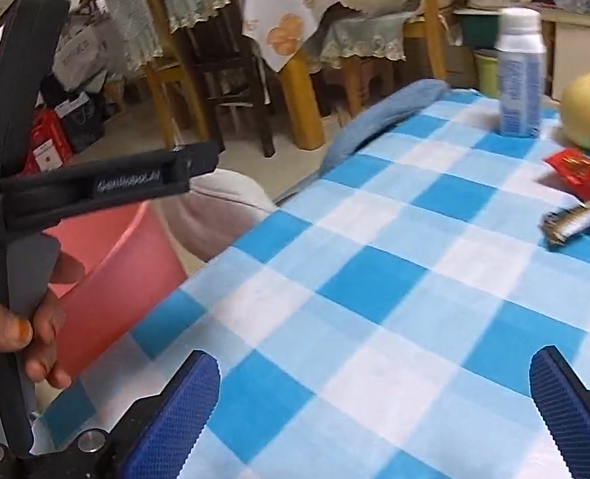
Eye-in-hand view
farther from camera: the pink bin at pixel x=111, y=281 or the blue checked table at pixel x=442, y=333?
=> The pink bin is further.
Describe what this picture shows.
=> A gripper is held over a table with a blue and white checked cloth, with a white-capped bottle and shiny wrapped items on it, and a pink bin and some furniture beyond.
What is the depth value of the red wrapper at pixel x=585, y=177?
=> It's roughly 26.0 centimetres from the lens.
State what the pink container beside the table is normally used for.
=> A container like that is normally used for holding rubbish or other items.
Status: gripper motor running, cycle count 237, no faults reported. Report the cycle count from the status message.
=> The cycle count is 237.
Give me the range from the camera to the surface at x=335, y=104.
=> 177.3 centimetres.
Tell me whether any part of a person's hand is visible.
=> Yes, some fingers are visible at the left edge.
